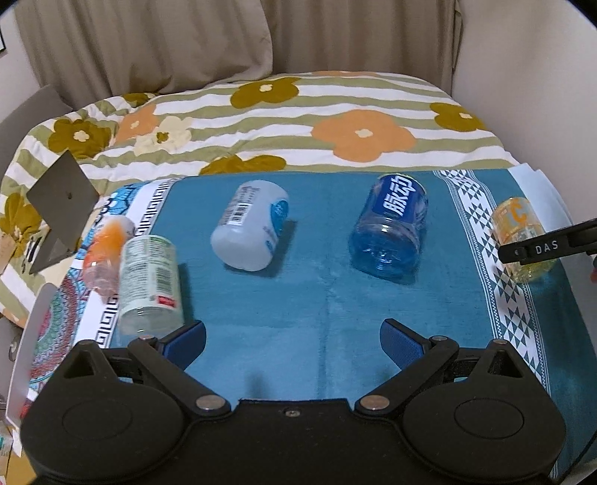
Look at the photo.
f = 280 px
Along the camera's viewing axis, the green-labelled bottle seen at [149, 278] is 21.3 cm out.
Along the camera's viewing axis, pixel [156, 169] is 73.0 cm out.
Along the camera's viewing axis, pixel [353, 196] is 32.1 cm out.
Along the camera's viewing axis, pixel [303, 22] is 92.4 cm out.
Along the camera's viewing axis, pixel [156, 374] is 7.0 cm out.
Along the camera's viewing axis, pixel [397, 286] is 24.9 cm out.
